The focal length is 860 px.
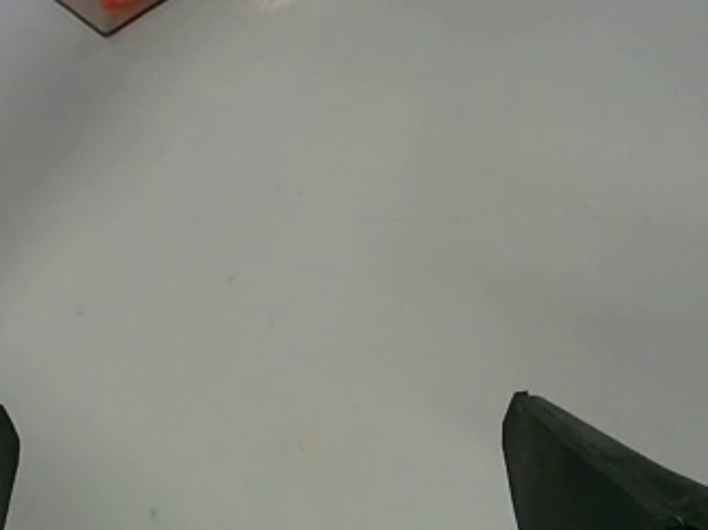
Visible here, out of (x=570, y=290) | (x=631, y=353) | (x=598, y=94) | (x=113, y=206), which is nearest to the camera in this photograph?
(x=631, y=353)

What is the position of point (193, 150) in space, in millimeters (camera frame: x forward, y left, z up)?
(469, 88, 63)

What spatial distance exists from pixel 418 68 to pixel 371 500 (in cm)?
20.0

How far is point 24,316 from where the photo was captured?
1.620 feet

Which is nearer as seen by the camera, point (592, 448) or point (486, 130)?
point (592, 448)

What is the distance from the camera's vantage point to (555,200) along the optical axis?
344mm

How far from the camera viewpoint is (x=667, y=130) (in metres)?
0.332

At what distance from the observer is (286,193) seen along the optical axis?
1.380 feet

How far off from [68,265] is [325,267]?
183mm

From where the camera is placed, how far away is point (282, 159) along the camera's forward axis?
431mm

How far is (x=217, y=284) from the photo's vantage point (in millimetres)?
422

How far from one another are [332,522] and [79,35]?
0.395 metres

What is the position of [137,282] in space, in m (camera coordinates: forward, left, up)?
(0.452, 0.116, -0.009)

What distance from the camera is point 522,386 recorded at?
0.321m

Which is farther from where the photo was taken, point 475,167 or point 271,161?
point 271,161

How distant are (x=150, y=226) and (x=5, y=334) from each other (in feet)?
0.396

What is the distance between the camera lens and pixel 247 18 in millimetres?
488

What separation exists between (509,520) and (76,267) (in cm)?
29.4

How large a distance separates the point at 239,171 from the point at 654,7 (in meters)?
0.207

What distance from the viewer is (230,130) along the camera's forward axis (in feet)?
1.505

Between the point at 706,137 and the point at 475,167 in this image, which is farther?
the point at 475,167

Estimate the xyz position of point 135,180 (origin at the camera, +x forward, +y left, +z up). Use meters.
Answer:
(0.486, 0.126, 0.048)

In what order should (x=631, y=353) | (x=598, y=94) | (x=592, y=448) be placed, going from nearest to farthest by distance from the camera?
1. (x=592, y=448)
2. (x=631, y=353)
3. (x=598, y=94)
